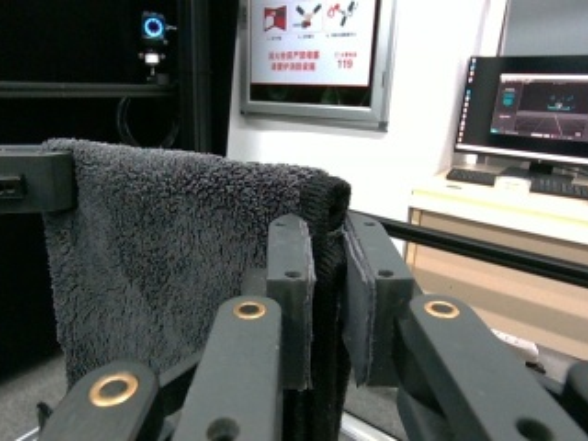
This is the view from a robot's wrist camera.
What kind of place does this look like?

It looks like an indoor office or lab, with a white wall and a desk in the background.

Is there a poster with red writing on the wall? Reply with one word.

Yes

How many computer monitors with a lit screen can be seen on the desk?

There is one lit computer monitor on the desk.

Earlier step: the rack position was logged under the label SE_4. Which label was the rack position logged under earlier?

The rack position was logged under the label SE_4.

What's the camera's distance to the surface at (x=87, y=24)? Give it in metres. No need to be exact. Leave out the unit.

1.2

